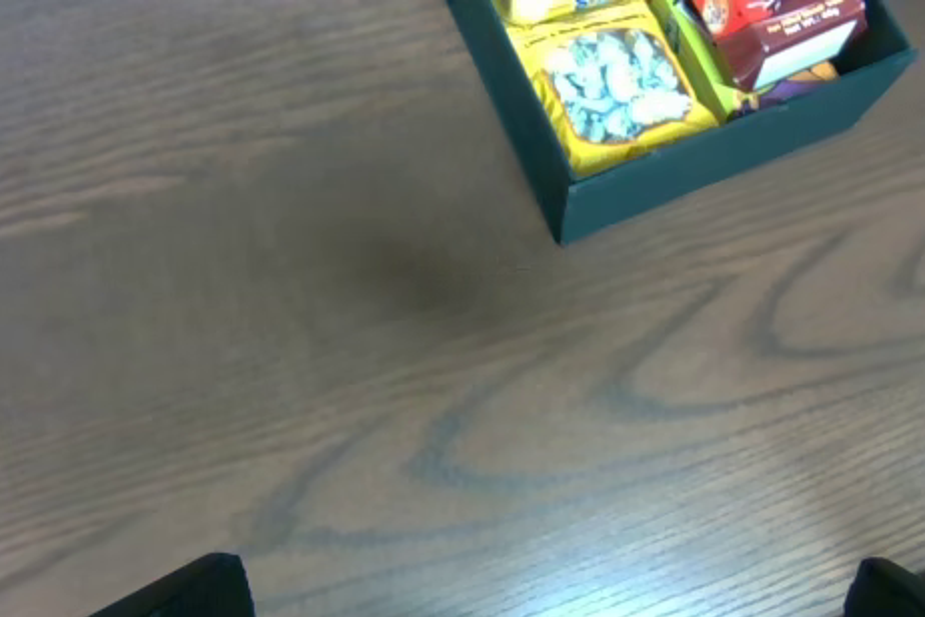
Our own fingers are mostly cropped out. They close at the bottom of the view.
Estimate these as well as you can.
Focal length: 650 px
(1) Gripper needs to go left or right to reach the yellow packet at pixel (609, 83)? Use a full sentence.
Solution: Horizontally, the yellow packet at pixel (609, 83) is offset from the gripper to the right.
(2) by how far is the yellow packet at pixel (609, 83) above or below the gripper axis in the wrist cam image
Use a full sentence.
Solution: According to the wrist camera, the yellow packet at pixel (609, 83) sits relative to the claw's center line at 0.053 m up.
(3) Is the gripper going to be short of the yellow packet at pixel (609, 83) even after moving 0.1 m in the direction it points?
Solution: yep
